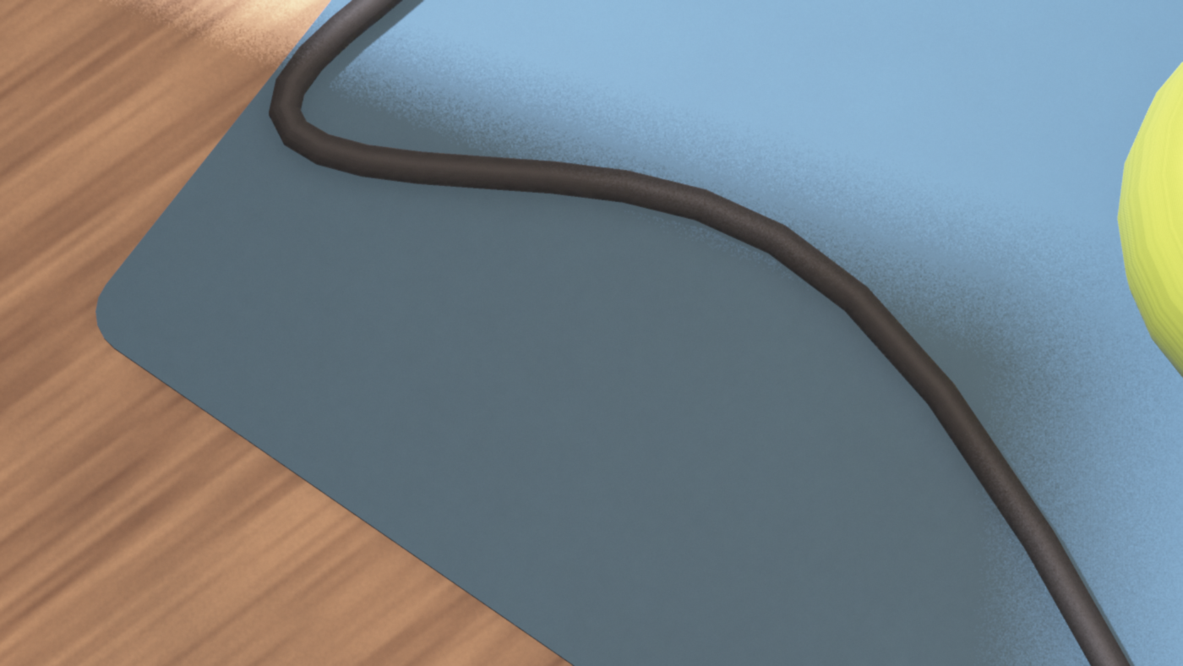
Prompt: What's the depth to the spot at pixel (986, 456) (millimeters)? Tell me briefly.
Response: I'd estimate 539 mm.

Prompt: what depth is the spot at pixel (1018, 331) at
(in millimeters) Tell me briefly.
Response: It's about 553 mm away.

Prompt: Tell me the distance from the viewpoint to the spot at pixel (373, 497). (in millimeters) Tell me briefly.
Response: It's roughly 542 mm from the lens.

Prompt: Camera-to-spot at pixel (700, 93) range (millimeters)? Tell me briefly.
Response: About 567 mm.

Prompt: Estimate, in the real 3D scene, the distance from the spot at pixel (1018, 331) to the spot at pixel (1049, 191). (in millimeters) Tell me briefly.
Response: ~29 mm

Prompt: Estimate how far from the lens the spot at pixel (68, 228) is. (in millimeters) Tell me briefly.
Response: Estimated at 559 mm.

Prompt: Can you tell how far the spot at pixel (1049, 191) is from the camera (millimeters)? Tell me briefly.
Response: 562 mm or so.

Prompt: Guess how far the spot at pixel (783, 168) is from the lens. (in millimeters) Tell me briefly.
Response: Around 563 mm.

